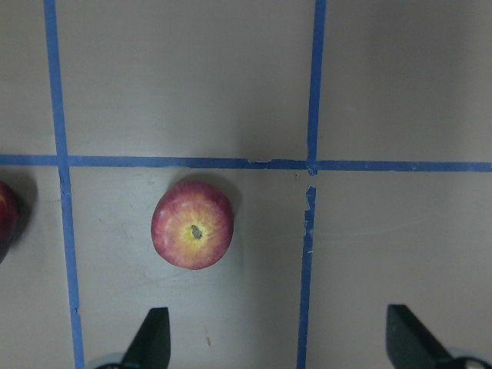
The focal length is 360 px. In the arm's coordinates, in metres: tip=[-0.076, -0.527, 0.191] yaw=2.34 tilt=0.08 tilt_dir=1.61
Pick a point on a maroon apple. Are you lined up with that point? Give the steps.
Maroon apple: pixel (192, 227)
Going straight down, the gripper lands at: (249, 209)
Offset right in the picture ≈ -0.051 m
Offset up in the picture ≈ 0.001 m
Picture right, in the arm's axes = (cos(yaw), sin(yaw)) = (cos(2.34), sin(2.34)) = (-0.696, 0.718)
Picture up, in the arm's axes = (-sin(yaw), cos(yaw)) = (-0.718, -0.696)
Move = offset right × picture right + offset up × picture up = -0.051 × (-0.696, 0.718) + 0.001 × (-0.718, -0.696) = (0.035, -0.037) m
Target = tip + move = (-0.076, -0.527) + (0.035, -0.037) = (-0.041, -0.564) m
Distance to move = √(0.035² + (-0.037)²) = 0.051 m
Lined up (within 0.02 m)? 0.051 ≥ 0.02, so no
